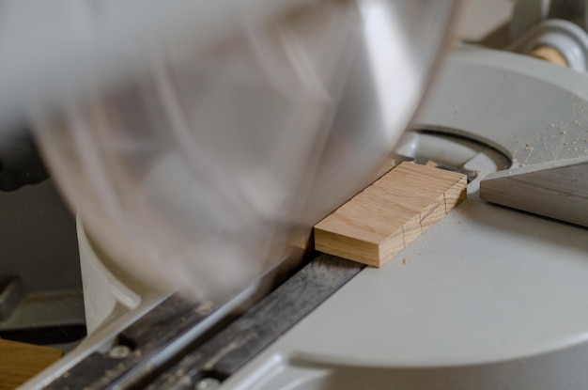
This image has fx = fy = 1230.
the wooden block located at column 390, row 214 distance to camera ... 63.8 cm
